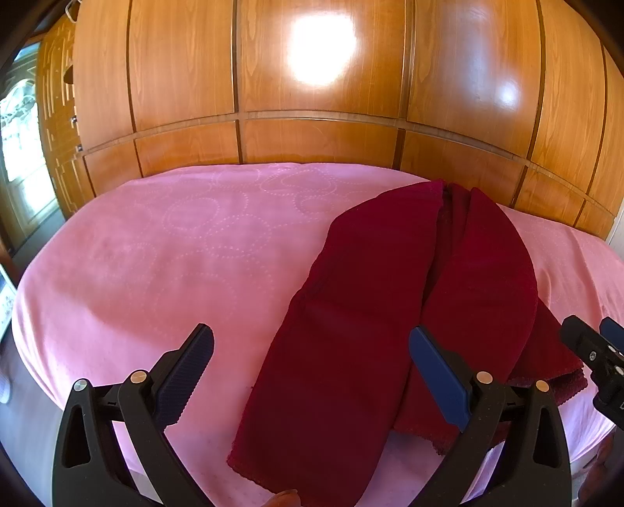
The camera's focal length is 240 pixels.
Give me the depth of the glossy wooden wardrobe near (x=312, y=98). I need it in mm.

447 millimetres

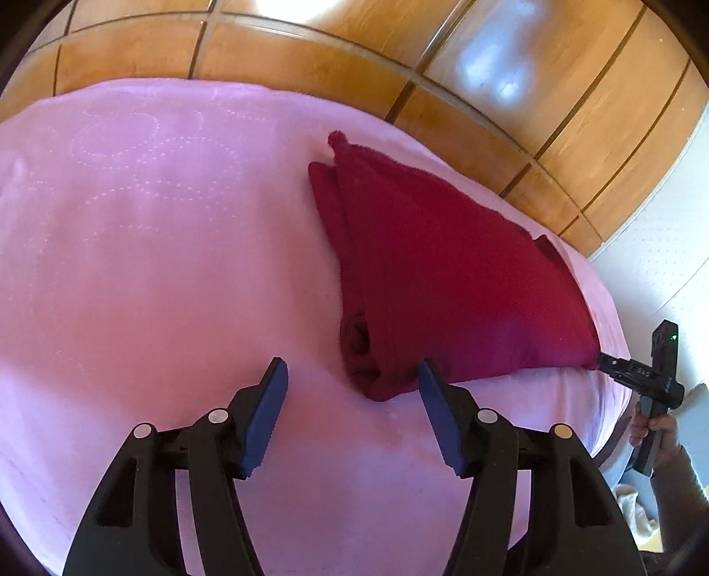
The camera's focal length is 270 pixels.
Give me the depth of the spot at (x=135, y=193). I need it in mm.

153 millimetres

